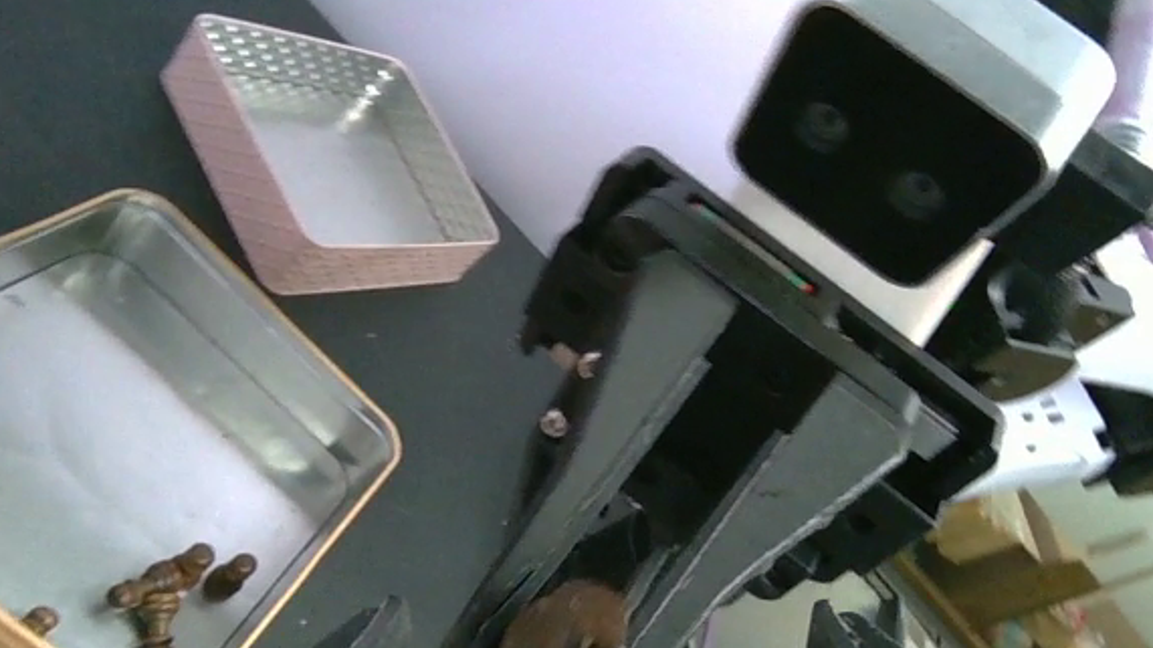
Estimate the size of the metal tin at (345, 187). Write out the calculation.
True size ≈ 18.6 cm
Endpoints: (264, 27), (394, 285)
Size in pixels = sqrt((394 - 264)^2 + (285 - 27)^2) = 289 px
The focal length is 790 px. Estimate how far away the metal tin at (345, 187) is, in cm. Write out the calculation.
Depth = focal length * true size / size in pixels = 790 * 18.6 / 289 = 50.8 cm
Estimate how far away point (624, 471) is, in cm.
13.3
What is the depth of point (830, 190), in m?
0.135
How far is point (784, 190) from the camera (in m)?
0.142
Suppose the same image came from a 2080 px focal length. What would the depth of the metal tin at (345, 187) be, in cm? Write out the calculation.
Depth = focal length * true size / size in pixels = 2080 * 18.6 / 289 = 133.9 cm
